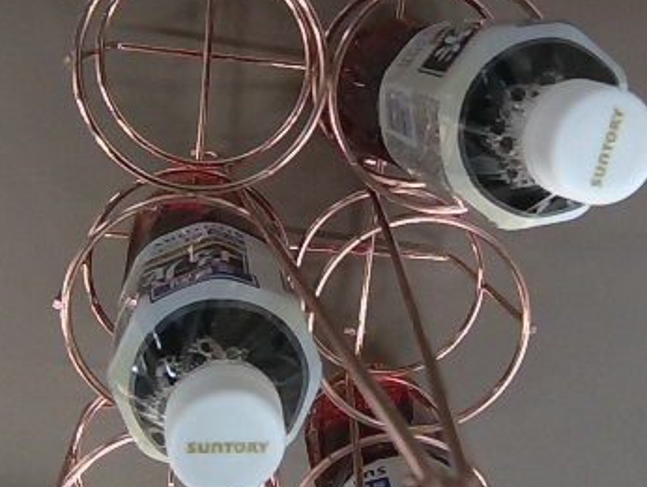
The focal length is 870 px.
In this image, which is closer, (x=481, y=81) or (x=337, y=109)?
(x=481, y=81)

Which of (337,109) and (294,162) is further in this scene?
(294,162)

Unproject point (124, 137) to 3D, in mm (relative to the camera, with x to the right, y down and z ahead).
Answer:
(-97, -51, 423)

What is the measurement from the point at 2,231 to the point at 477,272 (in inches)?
9.39

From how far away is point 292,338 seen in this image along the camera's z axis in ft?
0.845

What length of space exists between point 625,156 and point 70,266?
299mm

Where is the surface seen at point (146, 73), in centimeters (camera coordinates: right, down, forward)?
(-8.5, -8.1, 41.6)

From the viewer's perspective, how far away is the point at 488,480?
47.5 centimetres

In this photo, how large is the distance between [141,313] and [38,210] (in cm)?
19.8

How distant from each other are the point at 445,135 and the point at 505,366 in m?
0.236

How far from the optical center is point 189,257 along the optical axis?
287 mm

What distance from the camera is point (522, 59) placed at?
0.241m

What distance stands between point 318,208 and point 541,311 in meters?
0.128

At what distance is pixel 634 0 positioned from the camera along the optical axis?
1.342ft

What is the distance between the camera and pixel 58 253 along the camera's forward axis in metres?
0.439

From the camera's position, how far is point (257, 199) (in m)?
0.425

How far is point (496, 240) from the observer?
43.5 centimetres

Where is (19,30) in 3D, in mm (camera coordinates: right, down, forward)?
(-143, -100, 410)

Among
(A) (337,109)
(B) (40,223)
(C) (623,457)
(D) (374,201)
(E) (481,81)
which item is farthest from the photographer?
(C) (623,457)

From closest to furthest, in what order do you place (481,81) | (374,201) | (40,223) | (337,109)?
1. (481,81)
2. (337,109)
3. (374,201)
4. (40,223)

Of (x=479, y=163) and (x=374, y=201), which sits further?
(x=374, y=201)

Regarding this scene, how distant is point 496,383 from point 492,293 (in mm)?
51

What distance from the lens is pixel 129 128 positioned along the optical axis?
16.18 inches
